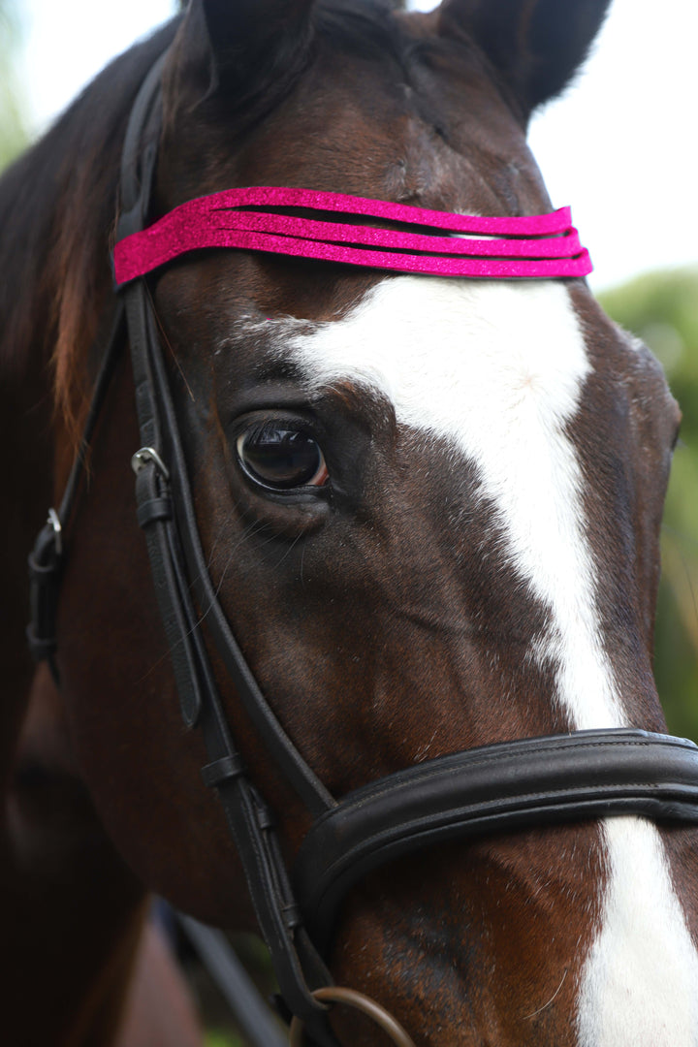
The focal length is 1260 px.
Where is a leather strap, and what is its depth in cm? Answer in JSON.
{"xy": [183, 616], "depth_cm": 67.6}
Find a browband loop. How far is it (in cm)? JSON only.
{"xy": [357, 240], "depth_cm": 64.7}
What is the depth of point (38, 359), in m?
0.810
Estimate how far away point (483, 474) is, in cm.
60.0
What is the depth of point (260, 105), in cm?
69.7
